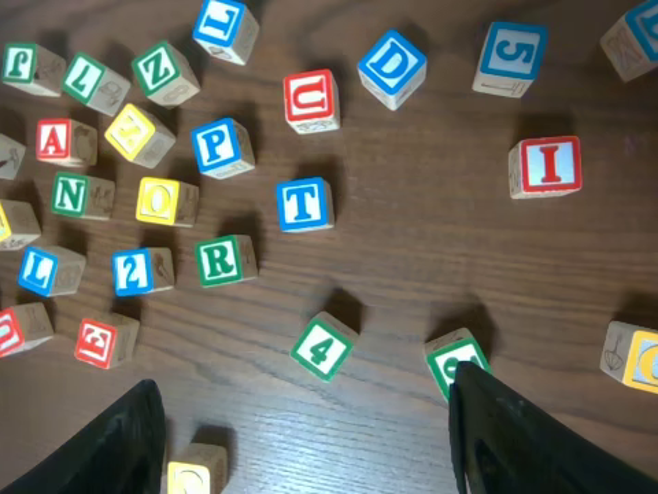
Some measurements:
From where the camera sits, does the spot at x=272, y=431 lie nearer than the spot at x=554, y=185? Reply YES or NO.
NO
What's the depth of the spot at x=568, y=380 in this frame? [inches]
10.9
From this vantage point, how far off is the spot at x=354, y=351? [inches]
11.8
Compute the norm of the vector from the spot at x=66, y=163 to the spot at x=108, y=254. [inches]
3.0
